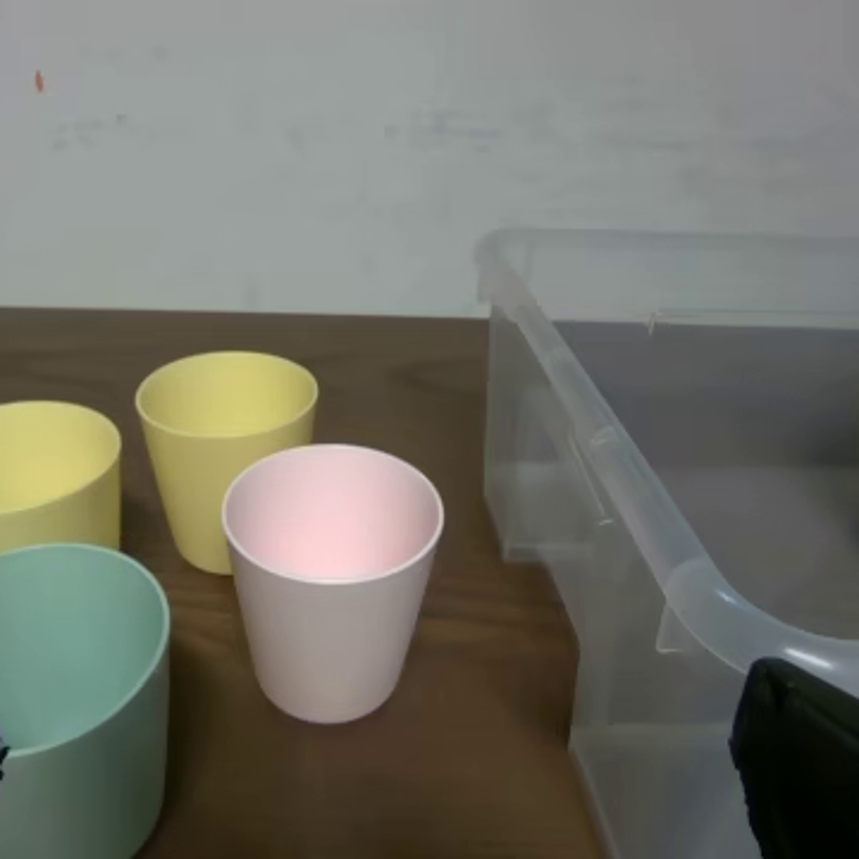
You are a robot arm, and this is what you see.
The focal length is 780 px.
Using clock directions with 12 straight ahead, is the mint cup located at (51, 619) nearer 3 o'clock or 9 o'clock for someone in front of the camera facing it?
3 o'clock
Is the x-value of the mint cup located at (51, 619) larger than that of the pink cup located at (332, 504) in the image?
no
